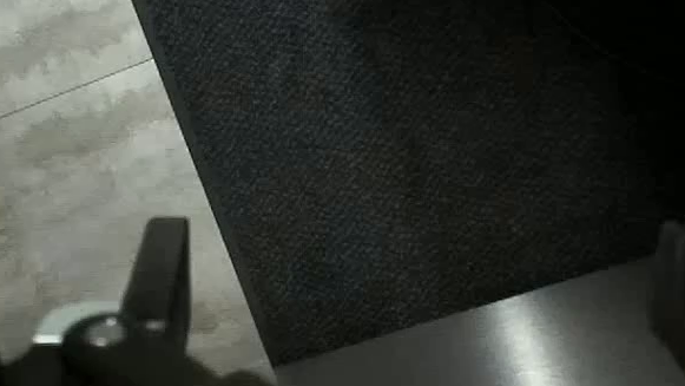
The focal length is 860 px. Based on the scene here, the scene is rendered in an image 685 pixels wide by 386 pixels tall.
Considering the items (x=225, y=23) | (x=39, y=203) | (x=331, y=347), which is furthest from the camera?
(x=39, y=203)

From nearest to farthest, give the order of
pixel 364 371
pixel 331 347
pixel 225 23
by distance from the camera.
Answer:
pixel 364 371 → pixel 225 23 → pixel 331 347

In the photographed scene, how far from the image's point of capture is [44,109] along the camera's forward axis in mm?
1395

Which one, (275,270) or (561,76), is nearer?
(561,76)

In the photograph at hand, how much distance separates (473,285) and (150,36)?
1.842 feet

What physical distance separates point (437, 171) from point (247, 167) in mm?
262

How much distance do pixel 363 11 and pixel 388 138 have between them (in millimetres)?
175

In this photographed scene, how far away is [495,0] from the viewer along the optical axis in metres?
1.14

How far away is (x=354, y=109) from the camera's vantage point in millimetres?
1178

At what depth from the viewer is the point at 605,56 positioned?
3.753 feet

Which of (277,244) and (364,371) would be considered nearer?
(364,371)

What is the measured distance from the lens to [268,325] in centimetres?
124.3

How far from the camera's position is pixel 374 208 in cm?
120.5

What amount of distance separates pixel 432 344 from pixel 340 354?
0.446 ft

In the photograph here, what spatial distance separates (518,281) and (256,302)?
1.192ft

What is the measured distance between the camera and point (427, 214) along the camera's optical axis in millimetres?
1202

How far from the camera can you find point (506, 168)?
46.57 inches

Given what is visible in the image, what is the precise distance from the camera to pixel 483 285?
121.6 cm

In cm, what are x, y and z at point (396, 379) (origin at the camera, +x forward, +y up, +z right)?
(103.3, -21.8, 6.2)

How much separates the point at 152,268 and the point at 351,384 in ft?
3.11

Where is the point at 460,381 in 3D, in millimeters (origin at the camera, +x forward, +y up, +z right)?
(969, -205, 126)

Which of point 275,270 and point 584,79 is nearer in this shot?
point 584,79

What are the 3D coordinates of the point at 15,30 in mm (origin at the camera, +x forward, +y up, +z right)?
(1373, 268, -538)
